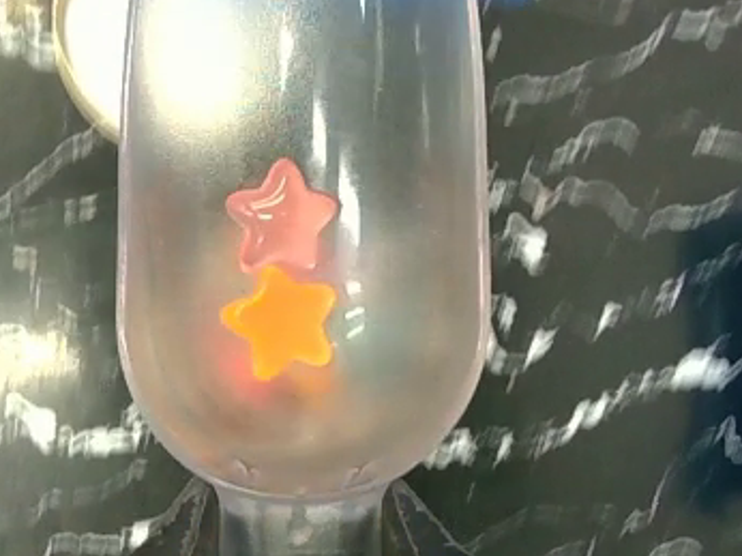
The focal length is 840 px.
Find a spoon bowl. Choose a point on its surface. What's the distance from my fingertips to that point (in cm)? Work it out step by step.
Where the fingertips would meet: at (303, 495), depth ~ 14.9 cm
Spoon bowl: at (307, 76), depth ~ 11.6 cm
Forward = object depth - fingertip depth = 11.6 - 14.9 = -3.3 cm
Right of the fingertips ~ 0.1 cm
Down from the fingertips ~ -6.2 cm
Straight-line distance = sqrt(forward**2 + right**2 + down**2) = sqrt((-3.3)**2 + 0.1**2 + (-6.2)**2) = 7.0 cm
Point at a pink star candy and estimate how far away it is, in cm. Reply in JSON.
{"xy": [279, 211], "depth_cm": 11.6}
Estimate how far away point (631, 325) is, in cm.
36.6
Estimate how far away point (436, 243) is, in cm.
12.2
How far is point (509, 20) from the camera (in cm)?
33.6
